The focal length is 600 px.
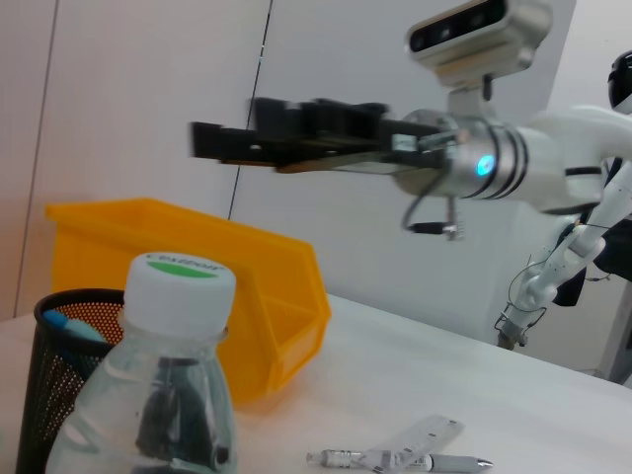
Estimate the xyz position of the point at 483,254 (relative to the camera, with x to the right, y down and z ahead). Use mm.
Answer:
(238, 20, 827)

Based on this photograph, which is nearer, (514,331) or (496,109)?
(496,109)

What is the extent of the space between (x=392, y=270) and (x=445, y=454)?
1.340 feet

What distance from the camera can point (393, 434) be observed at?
493 mm

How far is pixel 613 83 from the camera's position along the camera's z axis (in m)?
1.885

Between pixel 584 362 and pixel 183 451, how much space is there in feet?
7.941

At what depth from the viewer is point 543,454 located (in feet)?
1.694

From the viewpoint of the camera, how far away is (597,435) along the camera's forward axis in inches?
22.78

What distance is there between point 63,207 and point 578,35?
2.215 meters

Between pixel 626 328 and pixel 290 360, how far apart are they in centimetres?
176.0

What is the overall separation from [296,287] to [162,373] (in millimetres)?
386

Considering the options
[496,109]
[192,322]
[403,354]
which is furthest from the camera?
[496,109]

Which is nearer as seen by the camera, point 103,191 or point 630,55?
point 103,191

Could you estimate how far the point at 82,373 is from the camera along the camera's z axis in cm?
29.8

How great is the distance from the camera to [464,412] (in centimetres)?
56.7

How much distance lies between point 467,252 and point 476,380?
0.229 m

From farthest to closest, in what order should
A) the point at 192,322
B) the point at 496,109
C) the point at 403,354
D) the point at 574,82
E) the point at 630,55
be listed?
the point at 574,82 > the point at 630,55 > the point at 496,109 > the point at 403,354 > the point at 192,322

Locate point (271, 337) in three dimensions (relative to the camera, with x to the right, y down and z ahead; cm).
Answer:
(-2.8, 7.1, 43.9)

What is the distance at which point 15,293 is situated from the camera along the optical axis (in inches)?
21.49

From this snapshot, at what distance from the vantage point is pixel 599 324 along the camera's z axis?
7.464 feet

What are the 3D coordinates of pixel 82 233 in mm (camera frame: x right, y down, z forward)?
(-177, -5, 472)

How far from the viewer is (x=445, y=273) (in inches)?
33.26

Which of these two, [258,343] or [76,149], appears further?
[76,149]
